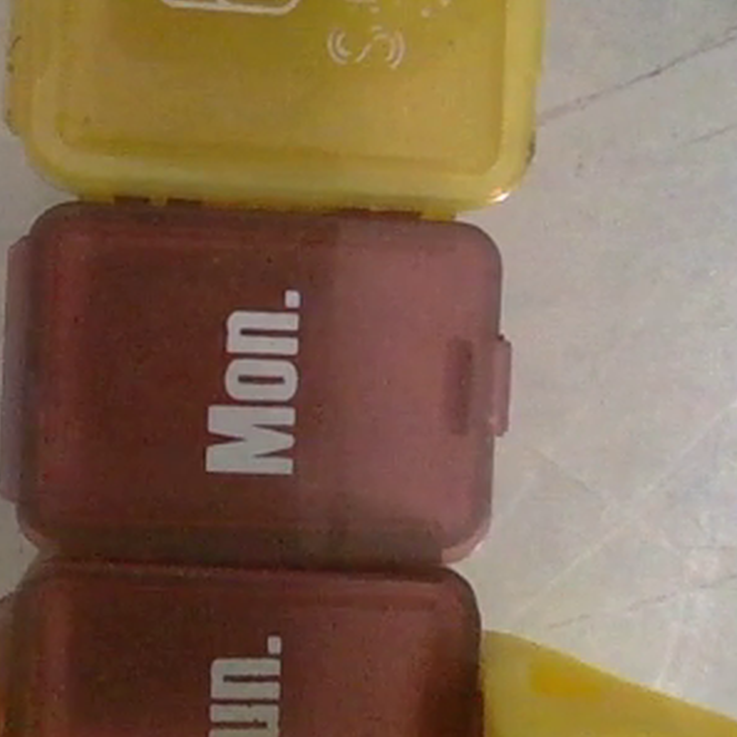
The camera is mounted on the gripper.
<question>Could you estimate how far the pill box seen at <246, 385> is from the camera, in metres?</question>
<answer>Around 0.076 m.</answer>
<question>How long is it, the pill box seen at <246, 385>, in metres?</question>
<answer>0.041 m or so.</answer>
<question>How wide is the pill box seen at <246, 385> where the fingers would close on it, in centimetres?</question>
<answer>Somewhere near 2.7 cm.</answer>
